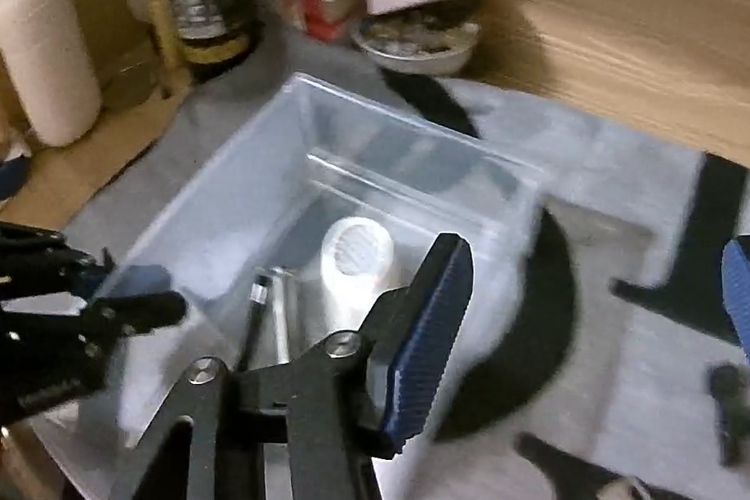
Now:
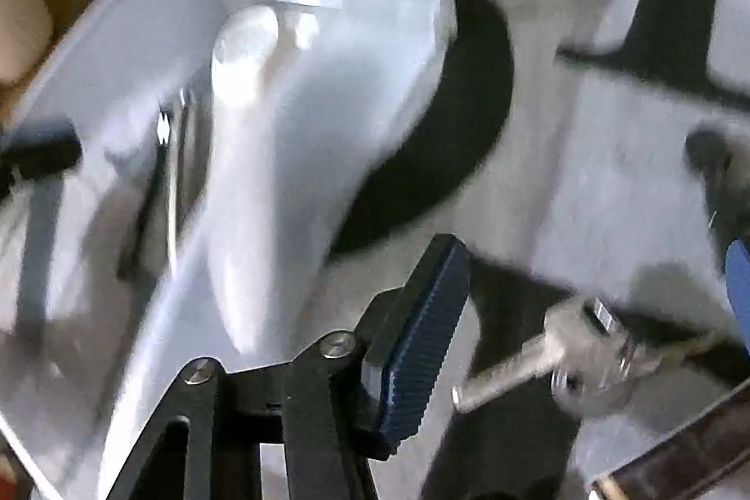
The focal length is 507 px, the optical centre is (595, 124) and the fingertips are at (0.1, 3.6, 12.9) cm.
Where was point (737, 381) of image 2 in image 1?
out of view
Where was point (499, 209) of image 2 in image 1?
[568, 414]
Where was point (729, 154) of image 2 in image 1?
[742, 384]
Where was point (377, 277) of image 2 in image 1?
[470, 458]
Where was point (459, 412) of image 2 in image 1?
out of view
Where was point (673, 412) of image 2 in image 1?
out of view
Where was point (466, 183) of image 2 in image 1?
[542, 391]
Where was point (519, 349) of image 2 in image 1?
out of view
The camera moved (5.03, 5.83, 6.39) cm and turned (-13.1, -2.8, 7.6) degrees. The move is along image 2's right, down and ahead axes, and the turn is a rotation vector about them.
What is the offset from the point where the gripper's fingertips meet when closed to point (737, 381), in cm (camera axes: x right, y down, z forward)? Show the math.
Match in image 1: out of view, so can't triangulate
Depth by eye ≈ 15.1 cm
Right of the camera ≈ 4.8 cm
Down from the camera ≈ 8.7 cm
Offset = (right, down, depth) - fingertips = (4.8, 8.7, 15.1) - (0.1, 3.6, 12.9) = (4.7, 5.1, 2.2) cm
If I closed now, would that point be between the fingertips? no
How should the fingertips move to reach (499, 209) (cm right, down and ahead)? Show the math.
Match in image 1: (568, 414)
Lens distortion: significant, but it mostly cancels in the depth
With the camera's turn undone = (568, 414) rotated by (13.1, 2.8, -7.6) degrees = (622, 275)
Disparity in x = 622 - 499 = 123 px
Pixels from centre = 622 - 595 = 27 px
Depth = (focal length · move right - pixels from centre · move ahead) / disparity = (507 · 5.03 - 27 · 6.39) / 123 = (2550.21 - 172.53) / 123 = 2377.68 / 123 = 19.3 cm
Right of the camera ≈ -3.8 cm
Down from the camera ≈ 3.3 cm
Offset = (right, down, depth) - fingertips = (-3.8, 3.3, 19.3) - (0.1, 3.6, 12.9) = (-3.9, -0.3, 6.4) cm
If I closed now, would that point be between the fingertips? no
